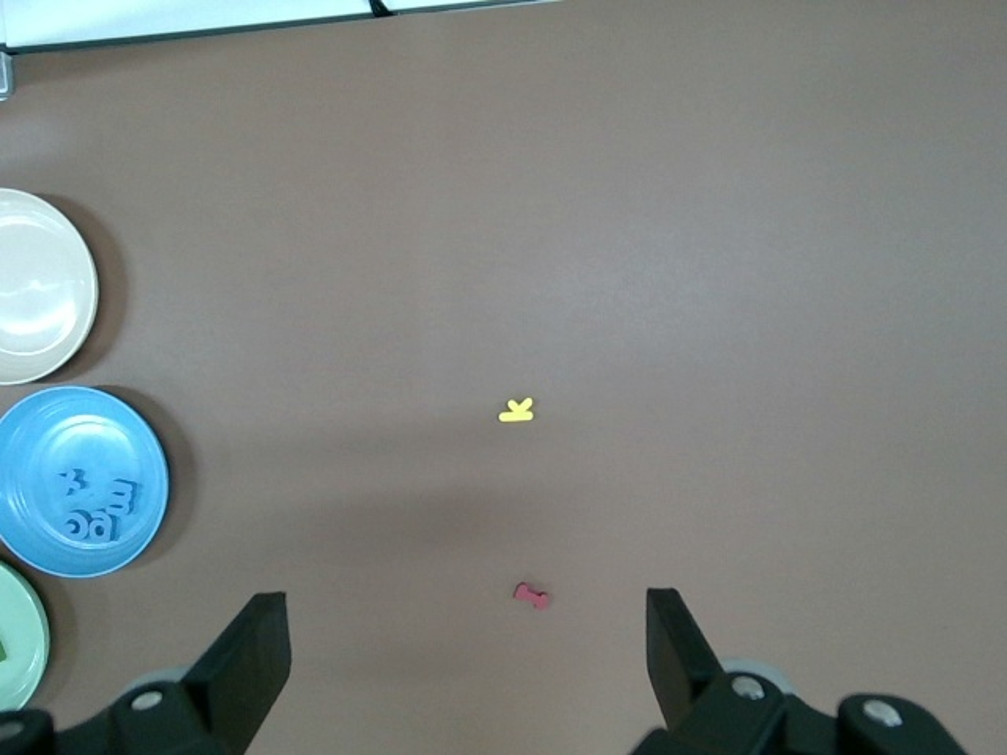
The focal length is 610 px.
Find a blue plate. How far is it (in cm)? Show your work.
Pixel: (63, 433)
Edge pixels: (84, 387), (84, 578)
Apparent size = 578 - 387 = 191 px
Real size ≈ 19.6 cm
Distance from the camera = focal length × real size / apparent size = 610 × 19.6 / 191 = 62.6 cm
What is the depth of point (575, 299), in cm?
60.3
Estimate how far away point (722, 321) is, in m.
0.595
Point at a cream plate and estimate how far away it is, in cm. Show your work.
Pixel: (40, 282)
Edge pixels: (49, 203), (49, 373)
Apparent size = 373 - 203 = 170 px
Real size ≈ 17.4 cm
Distance from the camera = focal length × real size / apparent size = 610 × 17.4 / 170 = 62.4 cm
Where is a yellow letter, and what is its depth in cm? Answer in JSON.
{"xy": [516, 412], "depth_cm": 60.9}
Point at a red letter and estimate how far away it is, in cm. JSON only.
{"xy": [534, 596], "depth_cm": 61.4}
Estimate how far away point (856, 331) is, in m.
0.587
